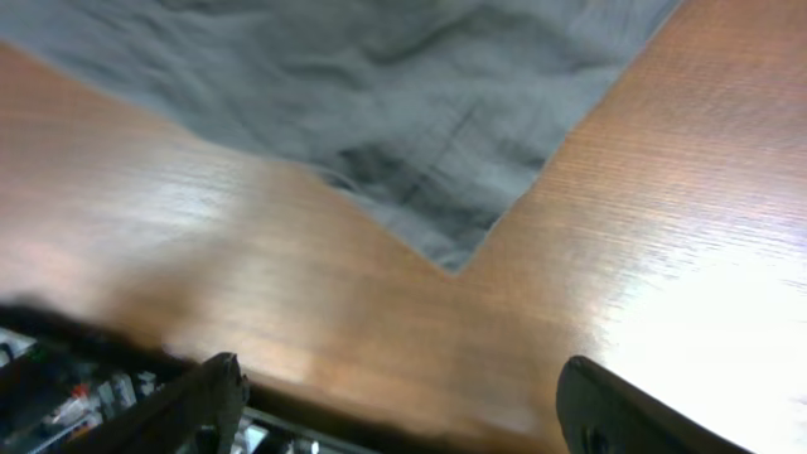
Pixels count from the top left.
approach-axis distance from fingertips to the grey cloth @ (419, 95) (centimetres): 16.8
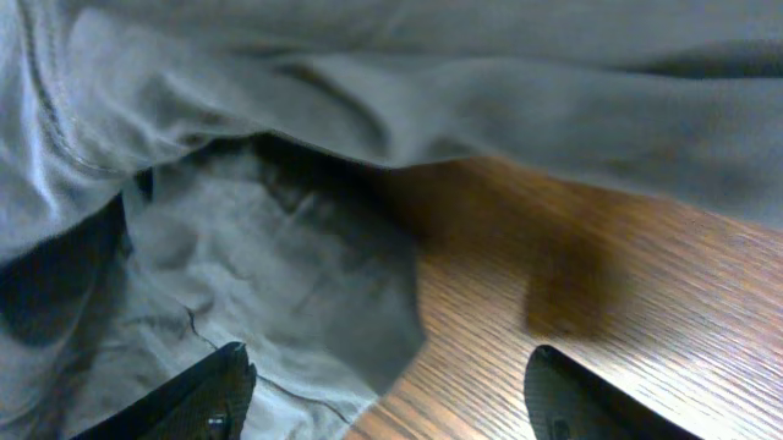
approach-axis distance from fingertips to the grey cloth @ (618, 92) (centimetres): 1.9
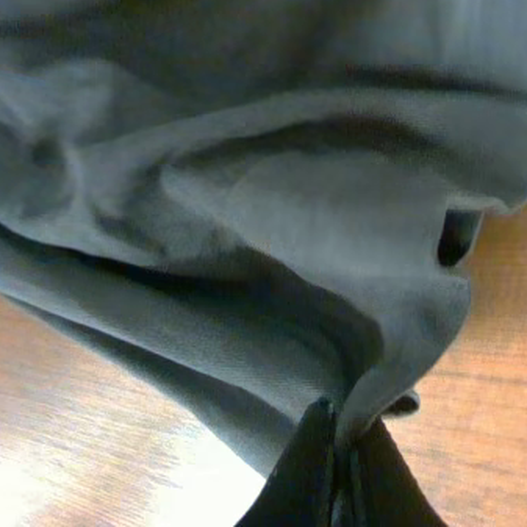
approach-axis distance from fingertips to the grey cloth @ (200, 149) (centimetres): 8.5
